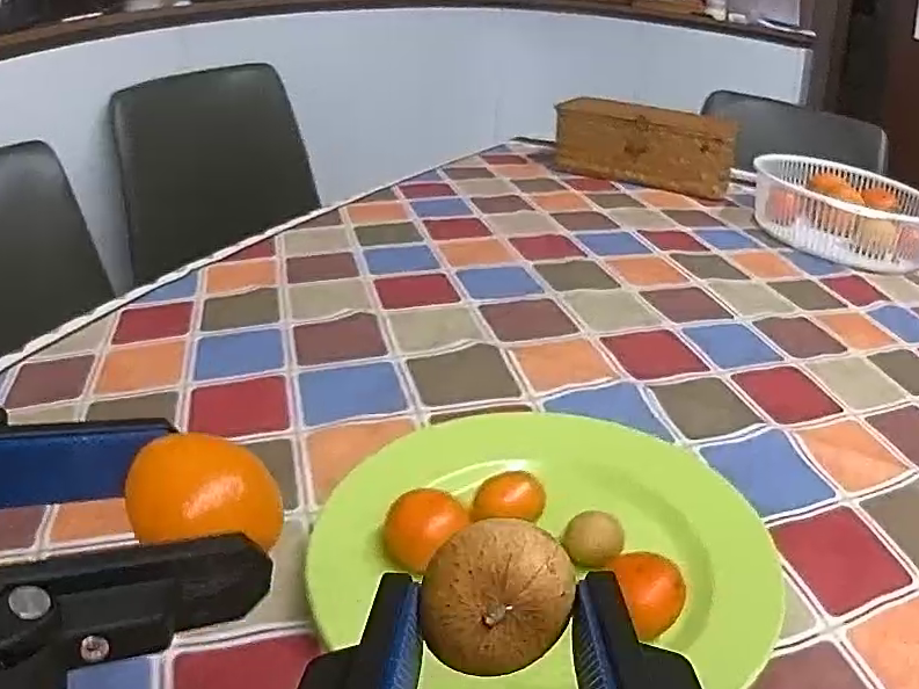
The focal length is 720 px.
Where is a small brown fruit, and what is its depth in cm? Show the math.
Pixel: (502, 582)
Opposite edges: (477, 674), (515, 520)
Size in the image = sqrt((515 - 477)^2 + (674 - 520)^2) = 159 px
Real size ≈ 2.6 cm
Distance = focal length * real size / size in the image = 720 * 2.6 / 159 = 11.8 cm
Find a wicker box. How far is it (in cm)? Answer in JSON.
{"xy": [625, 143], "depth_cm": 93.3}
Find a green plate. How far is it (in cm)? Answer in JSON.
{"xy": [676, 509], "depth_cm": 35.8}
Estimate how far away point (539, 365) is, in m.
0.501
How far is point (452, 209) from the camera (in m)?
0.809
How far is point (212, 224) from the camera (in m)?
1.081
